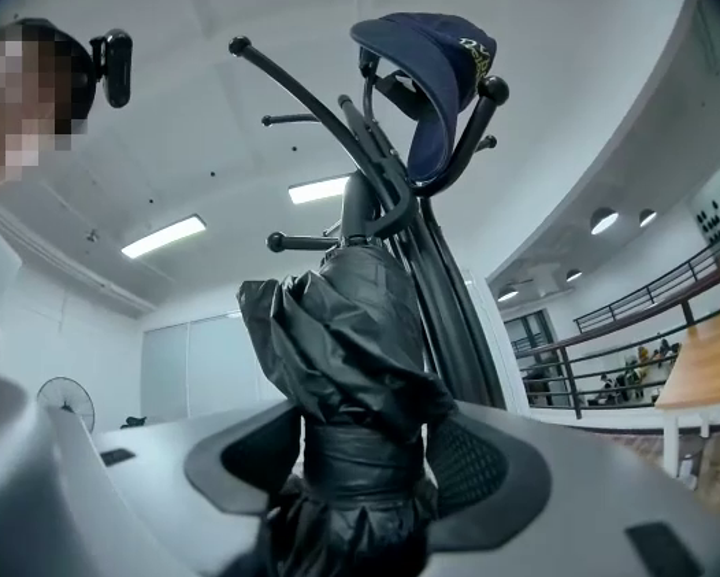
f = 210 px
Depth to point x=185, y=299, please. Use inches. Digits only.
114.6

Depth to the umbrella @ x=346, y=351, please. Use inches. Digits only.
3.6

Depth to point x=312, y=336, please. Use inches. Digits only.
3.7

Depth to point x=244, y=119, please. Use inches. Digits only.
69.4

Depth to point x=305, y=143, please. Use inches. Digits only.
87.9

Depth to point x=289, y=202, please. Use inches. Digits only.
108.8

